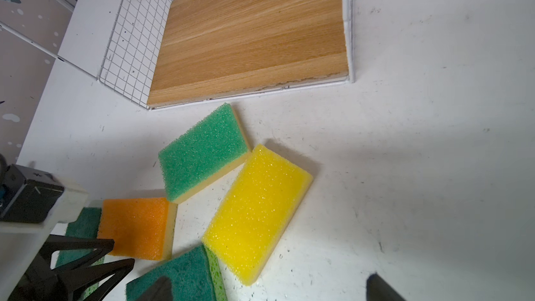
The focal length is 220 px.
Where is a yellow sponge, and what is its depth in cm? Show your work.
Pixel: (260, 204)
Edge pixels: (226, 264), (285, 159)
Span in the image = √((285 - 226)² + (264 - 159)²) = 120 px
Real span ≈ 11.3 cm
Depth = focal length · real span / span in the image = 220 · 11.3 / 120 = 20.7 cm
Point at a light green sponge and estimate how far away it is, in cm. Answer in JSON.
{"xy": [210, 150], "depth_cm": 25.5}
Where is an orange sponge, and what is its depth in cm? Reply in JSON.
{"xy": [138, 222], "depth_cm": 27.2}
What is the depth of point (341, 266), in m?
0.19
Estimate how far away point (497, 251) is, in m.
0.16
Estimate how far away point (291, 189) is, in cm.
20.6
